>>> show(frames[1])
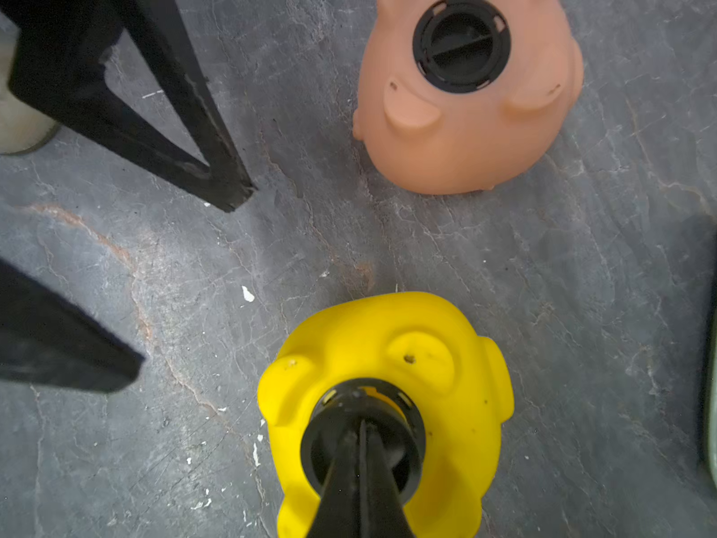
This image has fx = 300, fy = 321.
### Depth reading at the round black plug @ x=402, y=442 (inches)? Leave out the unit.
3.7

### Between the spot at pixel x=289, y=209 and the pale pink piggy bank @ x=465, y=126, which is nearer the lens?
pale pink piggy bank @ x=465, y=126

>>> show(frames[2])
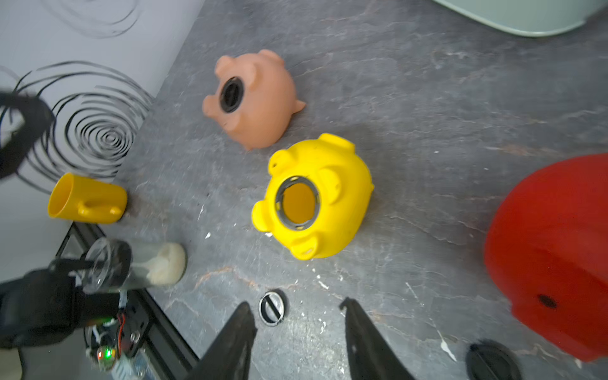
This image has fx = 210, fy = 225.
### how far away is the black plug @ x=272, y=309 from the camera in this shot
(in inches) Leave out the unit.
10.6

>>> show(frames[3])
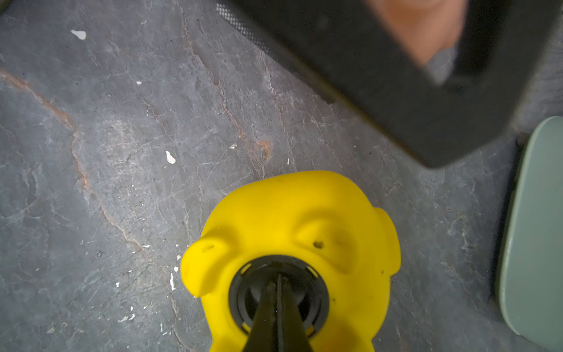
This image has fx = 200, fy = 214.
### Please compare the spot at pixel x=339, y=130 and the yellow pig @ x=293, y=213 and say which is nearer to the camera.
yellow pig @ x=293, y=213

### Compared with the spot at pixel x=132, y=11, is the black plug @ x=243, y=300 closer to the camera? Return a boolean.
true

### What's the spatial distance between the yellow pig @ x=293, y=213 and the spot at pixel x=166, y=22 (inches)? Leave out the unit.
7.6

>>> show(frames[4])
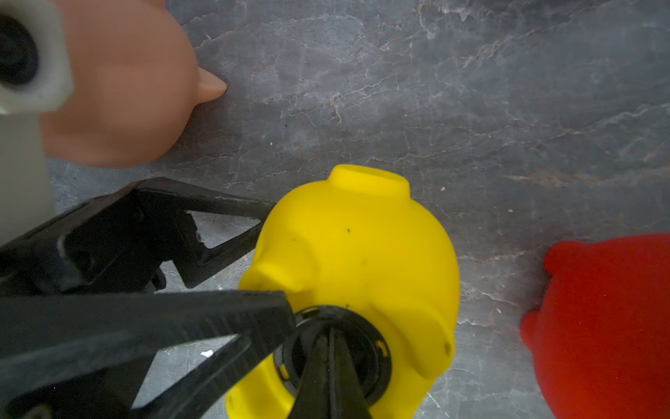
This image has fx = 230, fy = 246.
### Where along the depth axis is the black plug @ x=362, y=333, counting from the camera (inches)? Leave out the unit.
3.3

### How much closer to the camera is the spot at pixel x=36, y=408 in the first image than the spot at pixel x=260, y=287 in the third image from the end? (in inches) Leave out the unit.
4.1

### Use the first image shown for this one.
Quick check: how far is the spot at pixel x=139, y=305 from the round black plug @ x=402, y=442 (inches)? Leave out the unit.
7.5

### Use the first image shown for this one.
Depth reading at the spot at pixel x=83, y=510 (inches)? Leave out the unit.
7.2

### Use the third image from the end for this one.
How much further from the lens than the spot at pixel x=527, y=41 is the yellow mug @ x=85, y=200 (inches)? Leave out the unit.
6.7

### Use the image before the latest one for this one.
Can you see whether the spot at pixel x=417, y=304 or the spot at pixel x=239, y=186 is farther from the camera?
spot at pixel x=417, y=304

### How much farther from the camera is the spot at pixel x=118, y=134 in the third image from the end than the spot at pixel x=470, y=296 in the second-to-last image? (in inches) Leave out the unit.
13.6

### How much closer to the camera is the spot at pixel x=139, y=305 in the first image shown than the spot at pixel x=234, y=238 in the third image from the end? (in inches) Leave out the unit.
5.1

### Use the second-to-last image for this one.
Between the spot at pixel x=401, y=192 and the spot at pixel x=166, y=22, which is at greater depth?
spot at pixel x=401, y=192

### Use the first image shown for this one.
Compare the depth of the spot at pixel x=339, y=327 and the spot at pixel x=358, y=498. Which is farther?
spot at pixel x=339, y=327

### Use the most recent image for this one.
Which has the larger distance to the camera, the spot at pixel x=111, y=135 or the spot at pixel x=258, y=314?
spot at pixel x=111, y=135

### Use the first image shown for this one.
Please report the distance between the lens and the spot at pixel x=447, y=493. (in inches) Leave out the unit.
4.3

